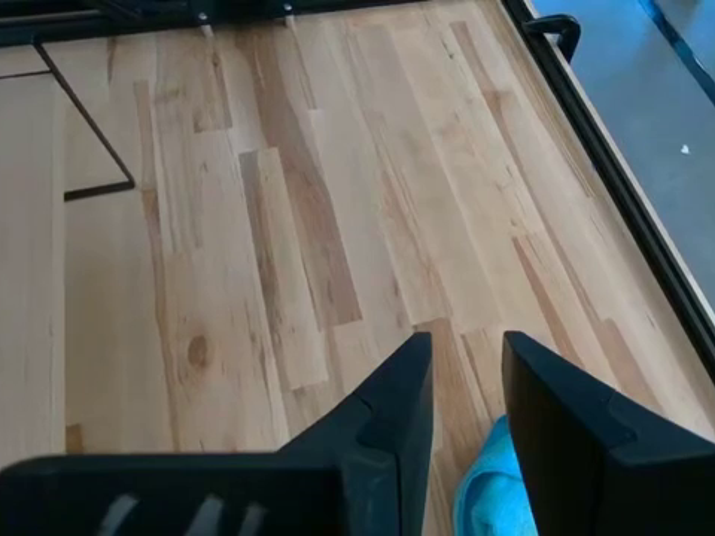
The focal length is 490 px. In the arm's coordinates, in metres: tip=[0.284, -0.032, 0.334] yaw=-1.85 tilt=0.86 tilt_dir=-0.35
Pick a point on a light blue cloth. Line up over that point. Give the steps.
Light blue cloth: at (493, 511)
Where the gripper would land: (406, 486)
Error right in the image: about 0.065 m
Error up in the image: about -0.022 m
Image right, in the arm's axes = (cos(yaw), sin(yaw)) = (cos(-1.85), sin(-1.85)) = (-0.276, -0.961)
Image up, in the arm's axes = (-sin(yaw), cos(yaw)) = (0.961, -0.276)
Move = error right * image right + error up * image up = 0.065 * (-0.276, -0.961) + (-0.022) * (0.961, -0.276) = (-0.039, -0.056) m
New position = tip + move = (0.284, -0.032) + (-0.039, -0.056) = (0.245, -0.088) m
Length of the move = sqrt((-0.039)^2 + (-0.056)^2) = 0.068 m
Lined up already (within 0.02 m)? 0.068 >= 0.02, so no
